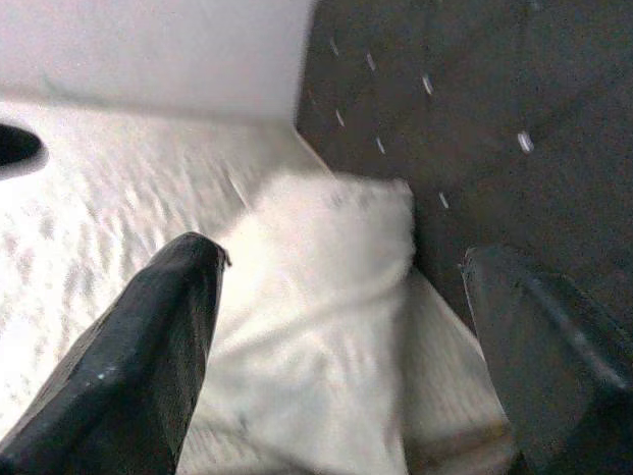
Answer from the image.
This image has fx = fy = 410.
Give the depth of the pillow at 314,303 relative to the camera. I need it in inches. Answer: ~19.4in
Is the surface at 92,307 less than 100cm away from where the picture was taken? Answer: Yes
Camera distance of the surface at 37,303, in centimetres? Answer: ~58.2cm
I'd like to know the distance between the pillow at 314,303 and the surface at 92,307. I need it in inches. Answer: ~13.3in
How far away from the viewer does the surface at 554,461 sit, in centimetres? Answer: ~7.2cm
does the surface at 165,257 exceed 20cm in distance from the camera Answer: No
